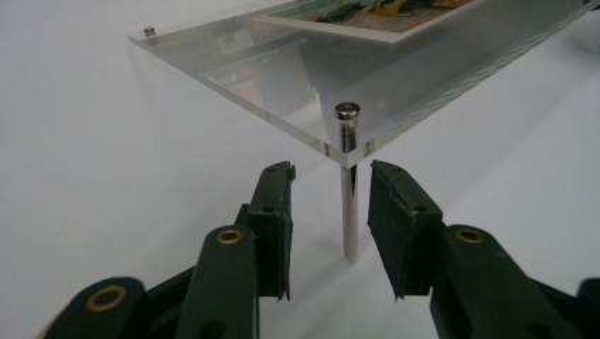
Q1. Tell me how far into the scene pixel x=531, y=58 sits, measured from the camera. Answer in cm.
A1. about 25.5 centimetres

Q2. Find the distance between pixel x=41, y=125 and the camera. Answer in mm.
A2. about 188 millimetres

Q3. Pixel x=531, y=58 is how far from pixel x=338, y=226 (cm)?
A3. about 23.9 centimetres

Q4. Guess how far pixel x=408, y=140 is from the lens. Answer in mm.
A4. about 188 millimetres

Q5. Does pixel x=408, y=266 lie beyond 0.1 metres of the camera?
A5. no

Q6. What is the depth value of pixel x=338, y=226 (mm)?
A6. about 147 millimetres

